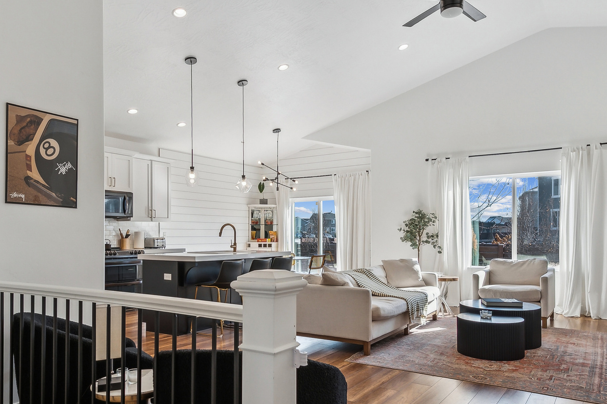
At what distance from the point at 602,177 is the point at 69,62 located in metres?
6.65

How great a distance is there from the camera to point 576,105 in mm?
6860

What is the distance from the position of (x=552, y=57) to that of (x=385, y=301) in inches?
180

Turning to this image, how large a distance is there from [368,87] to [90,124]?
5.37 m

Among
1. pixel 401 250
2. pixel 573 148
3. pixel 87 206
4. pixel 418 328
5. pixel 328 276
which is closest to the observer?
pixel 87 206

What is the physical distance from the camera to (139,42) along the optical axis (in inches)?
200

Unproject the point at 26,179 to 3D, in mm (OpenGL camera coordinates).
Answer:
(-1561, 122, -2612)

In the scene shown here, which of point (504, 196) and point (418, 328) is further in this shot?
point (504, 196)

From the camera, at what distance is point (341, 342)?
190 inches

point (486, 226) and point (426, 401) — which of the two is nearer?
point (426, 401)

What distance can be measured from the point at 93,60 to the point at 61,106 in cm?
41

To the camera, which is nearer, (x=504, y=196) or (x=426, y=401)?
(x=426, y=401)

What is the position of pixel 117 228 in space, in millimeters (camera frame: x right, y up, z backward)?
(-2896, -428, -7217)

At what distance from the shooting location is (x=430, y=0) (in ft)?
18.5

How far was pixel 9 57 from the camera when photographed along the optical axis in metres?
2.59

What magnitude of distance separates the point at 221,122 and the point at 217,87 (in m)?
1.12

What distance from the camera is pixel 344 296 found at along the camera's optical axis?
4.60 meters

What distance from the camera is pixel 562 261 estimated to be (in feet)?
22.3

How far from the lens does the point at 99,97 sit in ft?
10.0

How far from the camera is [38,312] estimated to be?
9.06 feet

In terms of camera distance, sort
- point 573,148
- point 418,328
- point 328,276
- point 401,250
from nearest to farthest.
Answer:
1. point 328,276
2. point 418,328
3. point 573,148
4. point 401,250

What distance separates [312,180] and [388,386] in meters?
6.31

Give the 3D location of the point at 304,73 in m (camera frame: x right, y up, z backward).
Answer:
(0.00, 1.74, -6.59)
